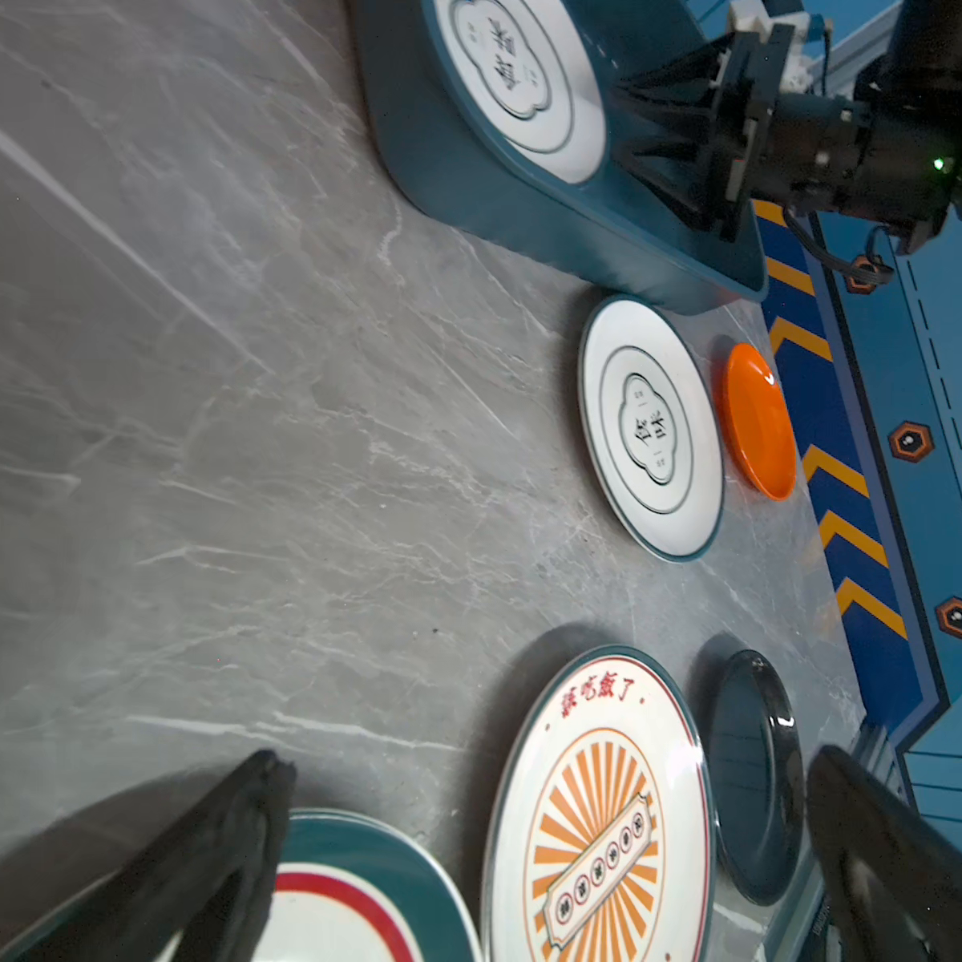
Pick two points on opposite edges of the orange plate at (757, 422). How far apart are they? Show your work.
Physical size: about 14.9 cm
Edges: (733, 347), (777, 501)
Size in pixels = sqrt((777 - 733)^2 + (501 - 347)^2) = 160 px
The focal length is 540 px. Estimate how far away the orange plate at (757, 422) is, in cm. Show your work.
Distance = focal length * physical size / size in pixels = 540 * 14.9 / 160 = 50.3 cm
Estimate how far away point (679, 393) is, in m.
0.445
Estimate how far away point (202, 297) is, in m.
0.194
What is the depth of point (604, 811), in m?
0.281
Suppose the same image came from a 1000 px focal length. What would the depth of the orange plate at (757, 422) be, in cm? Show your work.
Distance = focal length * physical size / size in pixels = 1000 * 14.9 / 160 = 93.1 cm
